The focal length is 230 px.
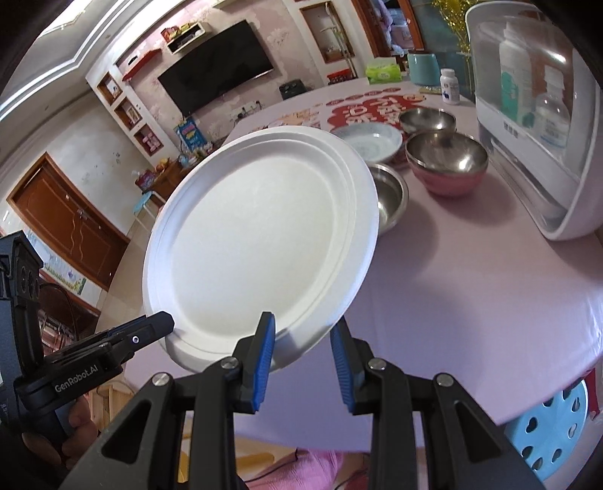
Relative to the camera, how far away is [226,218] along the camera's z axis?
20.2cm

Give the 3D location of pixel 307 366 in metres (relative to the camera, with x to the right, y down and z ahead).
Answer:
(0.005, 0.106, 0.211)

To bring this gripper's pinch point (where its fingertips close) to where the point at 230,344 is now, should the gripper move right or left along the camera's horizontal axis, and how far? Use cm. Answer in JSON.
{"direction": "left", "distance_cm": 5.1}

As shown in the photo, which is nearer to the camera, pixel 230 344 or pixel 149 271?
pixel 230 344

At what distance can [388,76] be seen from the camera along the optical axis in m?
0.599

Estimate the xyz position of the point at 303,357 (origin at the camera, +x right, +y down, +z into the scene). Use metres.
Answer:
(0.001, 0.099, 0.218)

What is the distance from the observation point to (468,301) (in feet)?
0.600

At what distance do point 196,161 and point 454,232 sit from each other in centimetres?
255.3

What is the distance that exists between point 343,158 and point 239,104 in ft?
7.926

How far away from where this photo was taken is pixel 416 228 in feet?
0.833

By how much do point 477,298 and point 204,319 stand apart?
0.835 ft

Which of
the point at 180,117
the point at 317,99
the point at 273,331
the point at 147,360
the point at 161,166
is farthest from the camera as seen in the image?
the point at 161,166

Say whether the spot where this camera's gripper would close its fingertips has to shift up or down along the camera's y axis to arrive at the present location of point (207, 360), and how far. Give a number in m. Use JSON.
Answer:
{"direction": "down", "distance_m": 0.033}

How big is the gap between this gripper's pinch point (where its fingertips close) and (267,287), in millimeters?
42

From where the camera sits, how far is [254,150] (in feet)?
0.702

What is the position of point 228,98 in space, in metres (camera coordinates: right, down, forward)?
(-0.755, -1.640, 1.845)

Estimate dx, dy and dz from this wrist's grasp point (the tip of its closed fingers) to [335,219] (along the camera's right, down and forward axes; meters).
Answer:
(0.021, -0.063, 0.023)

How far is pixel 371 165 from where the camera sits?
28.2 cm

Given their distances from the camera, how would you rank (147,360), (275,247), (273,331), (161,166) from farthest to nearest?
(161,166), (147,360), (275,247), (273,331)

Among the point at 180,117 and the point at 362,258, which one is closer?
the point at 362,258

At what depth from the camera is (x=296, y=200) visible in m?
0.176

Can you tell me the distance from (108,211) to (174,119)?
1.829 meters

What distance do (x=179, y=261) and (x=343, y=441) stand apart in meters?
0.231

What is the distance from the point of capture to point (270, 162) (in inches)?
8.13

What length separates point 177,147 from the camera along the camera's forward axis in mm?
2228

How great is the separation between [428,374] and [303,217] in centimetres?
17.2

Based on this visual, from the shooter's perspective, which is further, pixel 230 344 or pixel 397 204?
pixel 397 204
